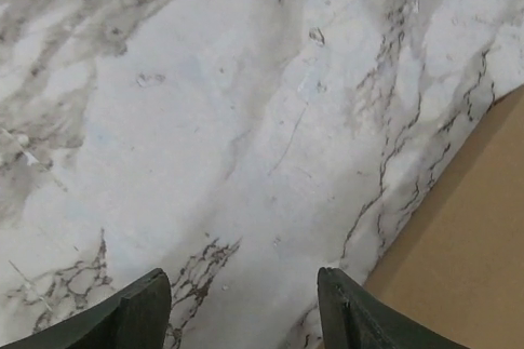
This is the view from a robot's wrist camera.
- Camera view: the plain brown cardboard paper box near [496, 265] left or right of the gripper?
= right
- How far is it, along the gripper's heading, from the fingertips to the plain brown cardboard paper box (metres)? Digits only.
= 0.007
